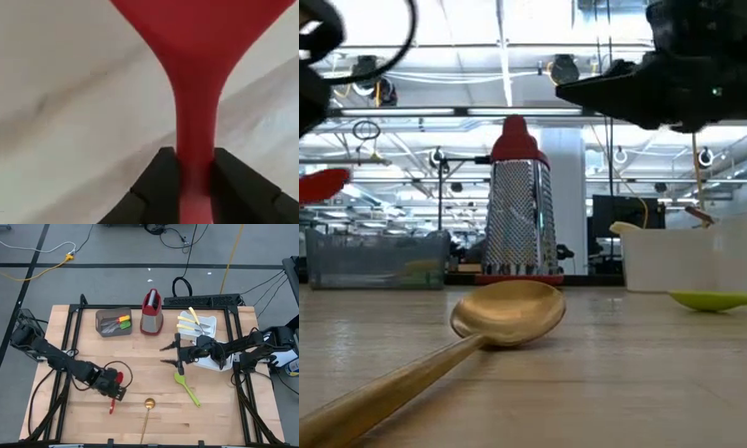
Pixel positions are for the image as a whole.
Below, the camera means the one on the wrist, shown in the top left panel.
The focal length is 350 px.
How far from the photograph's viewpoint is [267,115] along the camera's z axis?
188 mm

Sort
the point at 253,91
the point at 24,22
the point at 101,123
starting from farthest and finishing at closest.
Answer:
the point at 253,91, the point at 101,123, the point at 24,22

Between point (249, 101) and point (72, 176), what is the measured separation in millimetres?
96

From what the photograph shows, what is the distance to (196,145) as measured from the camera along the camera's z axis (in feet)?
0.302

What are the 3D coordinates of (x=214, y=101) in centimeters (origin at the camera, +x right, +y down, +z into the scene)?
(1.7, -0.3, 8.9)

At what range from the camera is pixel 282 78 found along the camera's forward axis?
183 mm

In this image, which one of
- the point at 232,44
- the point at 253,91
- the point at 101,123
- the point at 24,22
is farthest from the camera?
the point at 253,91

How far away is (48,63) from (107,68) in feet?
0.079

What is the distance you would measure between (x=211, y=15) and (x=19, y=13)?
0.079 m

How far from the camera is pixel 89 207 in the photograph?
17.0 centimetres

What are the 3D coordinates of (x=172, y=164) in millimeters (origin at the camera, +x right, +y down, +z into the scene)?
(6, 14, 92)

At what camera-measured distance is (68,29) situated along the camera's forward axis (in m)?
0.136

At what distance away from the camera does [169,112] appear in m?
0.166

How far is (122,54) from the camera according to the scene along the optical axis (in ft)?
0.482

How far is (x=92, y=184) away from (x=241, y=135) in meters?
0.083

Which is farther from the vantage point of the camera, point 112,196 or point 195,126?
point 112,196

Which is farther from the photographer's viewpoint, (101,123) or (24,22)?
(101,123)

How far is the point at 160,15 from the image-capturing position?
82 mm

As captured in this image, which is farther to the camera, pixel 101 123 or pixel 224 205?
pixel 101 123

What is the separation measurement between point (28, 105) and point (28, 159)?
0.080ft

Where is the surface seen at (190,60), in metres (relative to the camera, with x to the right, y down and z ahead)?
(0.010, -0.013, 0.085)

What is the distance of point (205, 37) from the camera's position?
0.083 metres

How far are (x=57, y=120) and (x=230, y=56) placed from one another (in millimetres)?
88
